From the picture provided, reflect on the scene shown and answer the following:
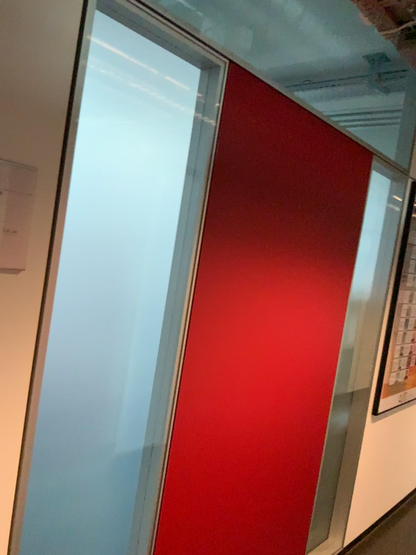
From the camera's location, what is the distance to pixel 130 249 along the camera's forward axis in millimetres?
1315

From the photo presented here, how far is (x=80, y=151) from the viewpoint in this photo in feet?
3.73

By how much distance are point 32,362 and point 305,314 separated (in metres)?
1.19

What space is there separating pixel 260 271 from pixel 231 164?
0.39 metres

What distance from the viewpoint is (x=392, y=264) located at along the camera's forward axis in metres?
2.49

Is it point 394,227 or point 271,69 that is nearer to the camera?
point 394,227

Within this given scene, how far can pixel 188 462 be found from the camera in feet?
4.89

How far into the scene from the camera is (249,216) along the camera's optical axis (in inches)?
60.7

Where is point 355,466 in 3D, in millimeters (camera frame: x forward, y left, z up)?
(2561, -819, -1076)

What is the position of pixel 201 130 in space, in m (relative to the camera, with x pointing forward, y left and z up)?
(1.38, 0.02, 0.42)

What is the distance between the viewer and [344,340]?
2.53 meters

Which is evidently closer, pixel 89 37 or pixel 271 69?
pixel 89 37

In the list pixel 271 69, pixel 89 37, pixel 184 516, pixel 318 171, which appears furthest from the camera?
pixel 271 69

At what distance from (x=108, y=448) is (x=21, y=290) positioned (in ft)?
2.03

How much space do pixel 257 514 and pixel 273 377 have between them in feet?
1.84

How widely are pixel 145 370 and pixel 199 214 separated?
51 centimetres

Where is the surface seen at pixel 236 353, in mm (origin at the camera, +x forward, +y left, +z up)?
(1595, -100, -282)

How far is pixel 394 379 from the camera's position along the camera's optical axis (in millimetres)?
2729

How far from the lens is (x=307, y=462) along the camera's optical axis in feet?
6.92

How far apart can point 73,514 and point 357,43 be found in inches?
114

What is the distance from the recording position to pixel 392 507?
3176mm

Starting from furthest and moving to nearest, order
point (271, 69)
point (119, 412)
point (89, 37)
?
point (271, 69)
point (119, 412)
point (89, 37)

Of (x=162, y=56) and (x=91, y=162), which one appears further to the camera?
(x=162, y=56)
